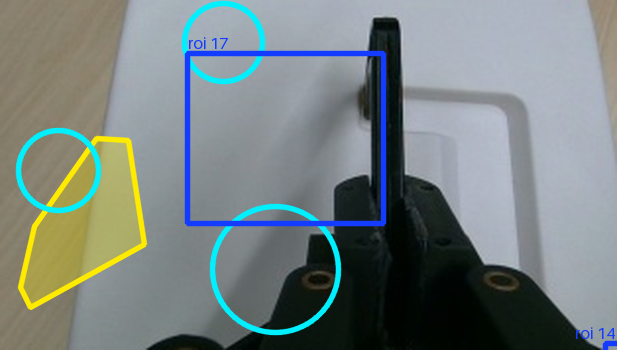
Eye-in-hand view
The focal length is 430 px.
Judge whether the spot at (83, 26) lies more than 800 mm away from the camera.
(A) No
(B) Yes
(A)
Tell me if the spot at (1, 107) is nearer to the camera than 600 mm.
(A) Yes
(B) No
(A)
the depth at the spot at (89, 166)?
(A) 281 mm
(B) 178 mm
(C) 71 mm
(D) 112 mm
(A)
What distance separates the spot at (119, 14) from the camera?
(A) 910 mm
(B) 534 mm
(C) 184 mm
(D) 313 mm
(D)
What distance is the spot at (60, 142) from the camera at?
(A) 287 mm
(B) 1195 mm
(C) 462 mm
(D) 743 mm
(A)
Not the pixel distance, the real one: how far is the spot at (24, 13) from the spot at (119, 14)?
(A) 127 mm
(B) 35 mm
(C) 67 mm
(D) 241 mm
(C)
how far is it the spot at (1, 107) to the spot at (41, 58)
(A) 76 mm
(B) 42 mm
(B)
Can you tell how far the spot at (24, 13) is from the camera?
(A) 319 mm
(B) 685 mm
(A)
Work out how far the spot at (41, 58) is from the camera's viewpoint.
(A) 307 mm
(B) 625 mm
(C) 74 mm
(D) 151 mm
(A)
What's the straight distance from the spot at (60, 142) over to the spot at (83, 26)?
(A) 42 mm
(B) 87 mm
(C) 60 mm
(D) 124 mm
(B)
